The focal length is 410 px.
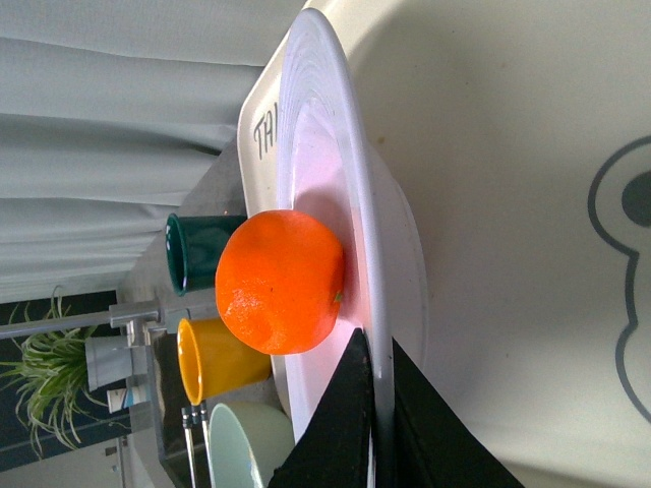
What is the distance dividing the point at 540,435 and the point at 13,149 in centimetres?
45.3

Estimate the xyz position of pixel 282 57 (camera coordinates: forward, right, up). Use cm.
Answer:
(27.7, -3.0, 13.2)

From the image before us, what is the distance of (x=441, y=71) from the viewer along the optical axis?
0.168 m

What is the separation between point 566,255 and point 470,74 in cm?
7.8

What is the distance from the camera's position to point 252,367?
34.3 centimetres

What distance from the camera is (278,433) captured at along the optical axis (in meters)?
0.283

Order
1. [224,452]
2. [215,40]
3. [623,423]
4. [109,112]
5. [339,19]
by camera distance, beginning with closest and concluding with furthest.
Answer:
[623,423], [339,19], [215,40], [109,112], [224,452]

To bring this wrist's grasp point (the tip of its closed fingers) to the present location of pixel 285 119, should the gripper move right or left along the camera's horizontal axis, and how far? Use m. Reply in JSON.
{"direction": "left", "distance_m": 0.029}

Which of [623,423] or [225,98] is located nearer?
[623,423]

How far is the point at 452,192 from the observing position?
0.169 m

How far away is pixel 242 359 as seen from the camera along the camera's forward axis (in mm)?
338

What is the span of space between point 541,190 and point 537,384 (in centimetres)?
6.8

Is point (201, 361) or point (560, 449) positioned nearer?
point (560, 449)

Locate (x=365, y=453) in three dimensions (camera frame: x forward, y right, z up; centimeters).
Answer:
(6.2, 0.6, -3.2)

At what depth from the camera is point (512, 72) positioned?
0.142 m

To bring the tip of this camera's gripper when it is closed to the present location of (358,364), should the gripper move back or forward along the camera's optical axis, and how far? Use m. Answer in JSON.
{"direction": "back", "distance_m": 0.018}

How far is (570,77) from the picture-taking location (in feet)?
0.416

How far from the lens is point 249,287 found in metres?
0.158

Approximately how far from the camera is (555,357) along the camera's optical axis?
13.6 cm

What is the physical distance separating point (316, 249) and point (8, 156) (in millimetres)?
367

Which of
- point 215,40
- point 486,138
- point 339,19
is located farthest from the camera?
point 215,40

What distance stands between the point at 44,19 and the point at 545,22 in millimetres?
228

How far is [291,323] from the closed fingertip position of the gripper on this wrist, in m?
0.064

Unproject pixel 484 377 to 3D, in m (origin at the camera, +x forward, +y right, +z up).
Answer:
(0.160, 0.063, -0.051)

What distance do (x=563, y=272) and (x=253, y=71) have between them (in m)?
0.260

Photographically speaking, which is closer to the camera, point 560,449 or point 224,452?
point 560,449

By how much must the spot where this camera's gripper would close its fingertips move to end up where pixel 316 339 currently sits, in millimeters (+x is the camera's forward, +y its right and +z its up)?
(69, -12, -15)
